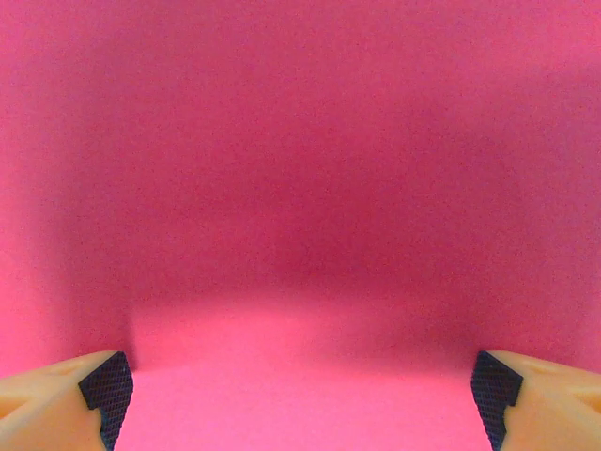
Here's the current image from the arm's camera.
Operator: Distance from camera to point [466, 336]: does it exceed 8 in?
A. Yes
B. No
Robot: B. No
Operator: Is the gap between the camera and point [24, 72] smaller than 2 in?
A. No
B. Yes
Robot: A. No
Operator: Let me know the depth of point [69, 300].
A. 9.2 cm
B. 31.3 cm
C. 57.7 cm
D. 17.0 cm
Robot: A. 9.2 cm
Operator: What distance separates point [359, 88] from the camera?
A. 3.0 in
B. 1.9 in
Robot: A. 3.0 in
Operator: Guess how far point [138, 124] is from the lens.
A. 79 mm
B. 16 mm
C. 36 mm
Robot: A. 79 mm
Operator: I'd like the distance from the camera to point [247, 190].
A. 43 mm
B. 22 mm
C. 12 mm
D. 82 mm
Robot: D. 82 mm
